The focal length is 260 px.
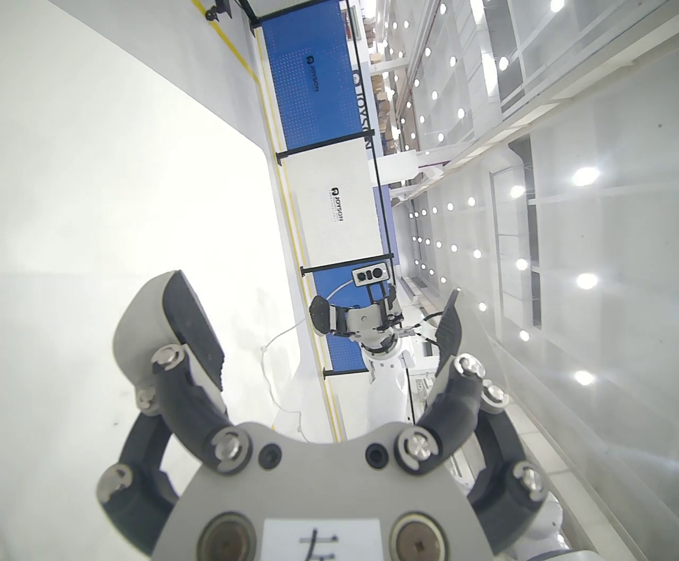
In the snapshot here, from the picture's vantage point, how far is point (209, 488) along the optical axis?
0.176ft

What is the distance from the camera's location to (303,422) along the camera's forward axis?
2657mm

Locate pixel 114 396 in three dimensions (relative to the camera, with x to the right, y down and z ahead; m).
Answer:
(-0.183, 0.098, 0.204)

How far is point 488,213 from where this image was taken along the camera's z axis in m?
5.133

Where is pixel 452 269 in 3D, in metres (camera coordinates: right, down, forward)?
(3.287, -0.315, 6.748)

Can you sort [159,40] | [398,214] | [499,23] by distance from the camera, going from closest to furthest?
[159,40]
[499,23]
[398,214]

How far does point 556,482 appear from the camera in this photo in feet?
11.339

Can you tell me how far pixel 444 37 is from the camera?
4707 mm

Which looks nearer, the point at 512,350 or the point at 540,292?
the point at 540,292

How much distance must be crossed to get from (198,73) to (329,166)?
57.94 inches

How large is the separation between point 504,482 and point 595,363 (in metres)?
5.125

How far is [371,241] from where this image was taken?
2784mm

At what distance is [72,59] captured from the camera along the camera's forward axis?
18.5 cm

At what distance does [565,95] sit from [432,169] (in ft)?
10.009

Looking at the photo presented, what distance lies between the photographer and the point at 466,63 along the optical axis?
4.374m

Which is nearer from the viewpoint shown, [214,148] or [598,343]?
[214,148]

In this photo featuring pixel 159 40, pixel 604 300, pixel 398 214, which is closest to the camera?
pixel 159 40

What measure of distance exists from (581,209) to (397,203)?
452.8 centimetres

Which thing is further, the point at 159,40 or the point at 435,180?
the point at 435,180

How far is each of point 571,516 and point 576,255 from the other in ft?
12.152

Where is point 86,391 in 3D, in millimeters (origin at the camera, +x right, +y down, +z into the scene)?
(-188, 85, 182)

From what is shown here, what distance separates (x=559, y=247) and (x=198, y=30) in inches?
197.74

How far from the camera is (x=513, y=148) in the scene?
430.3cm
